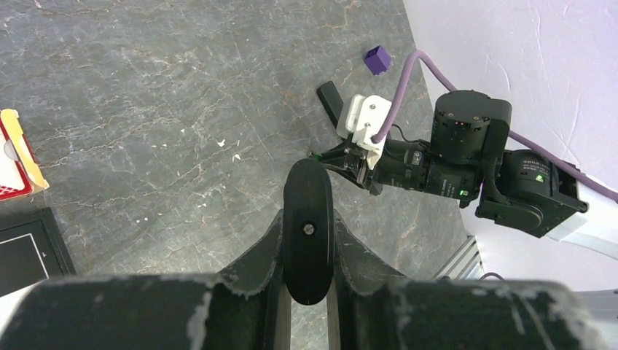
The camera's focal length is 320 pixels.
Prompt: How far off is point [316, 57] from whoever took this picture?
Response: I'd say 51.4 centimetres.

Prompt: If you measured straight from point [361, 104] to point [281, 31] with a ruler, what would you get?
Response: They're about 23.6 centimetres apart.

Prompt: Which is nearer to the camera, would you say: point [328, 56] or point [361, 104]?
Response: Pretty sure it's point [361, 104].

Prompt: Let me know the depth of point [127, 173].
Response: Roughly 29.8 centimetres from the viewpoint.

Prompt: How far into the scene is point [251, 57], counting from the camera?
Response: 42.2 centimetres from the camera.

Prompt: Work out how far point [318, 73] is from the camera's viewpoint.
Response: It's roughly 51.2 centimetres from the lens.

